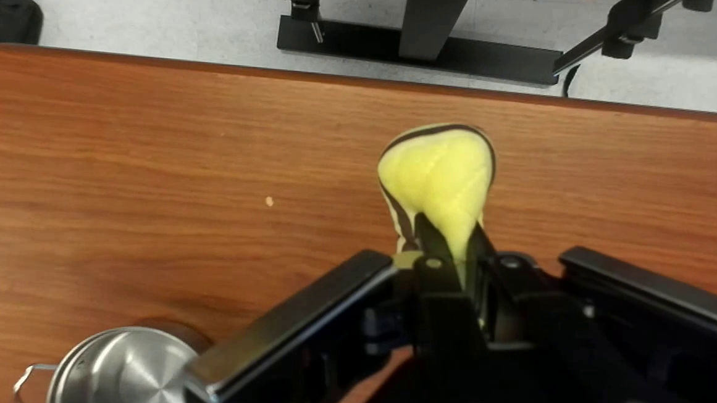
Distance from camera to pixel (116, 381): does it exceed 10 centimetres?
Yes.

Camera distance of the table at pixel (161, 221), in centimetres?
The depth is 26.9 centimetres.

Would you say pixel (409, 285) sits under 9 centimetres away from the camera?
No.

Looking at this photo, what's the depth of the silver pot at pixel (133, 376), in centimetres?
Its depth is about 24.3 centimetres.

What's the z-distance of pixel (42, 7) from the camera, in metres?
It's roughly 1.022 metres from the lens.

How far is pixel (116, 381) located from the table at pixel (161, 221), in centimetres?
Best guess: 8.7 centimetres.

